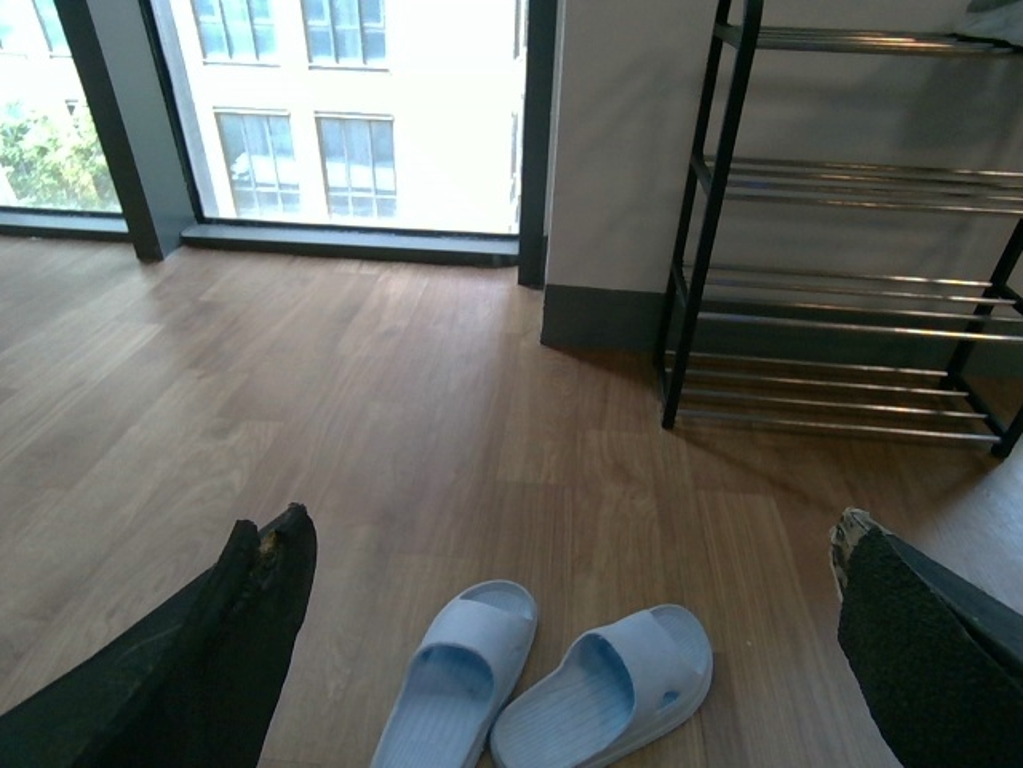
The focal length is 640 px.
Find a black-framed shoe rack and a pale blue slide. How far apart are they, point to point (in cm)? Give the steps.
Black-framed shoe rack: pixel (929, 404), depth ≈ 98.3 cm
Pale blue slide: pixel (467, 664), depth ≈ 58.4 cm
Difference across the image ≈ 72.8 cm
Depth difference = 98.3 - 58.4 = 39.9 cm
Total distance = √(difference across the image² + depth difference²) = √(72.8² + 39.9²) = 83.0 cm
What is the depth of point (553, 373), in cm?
103.7
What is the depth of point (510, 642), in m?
0.592
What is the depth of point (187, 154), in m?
1.398
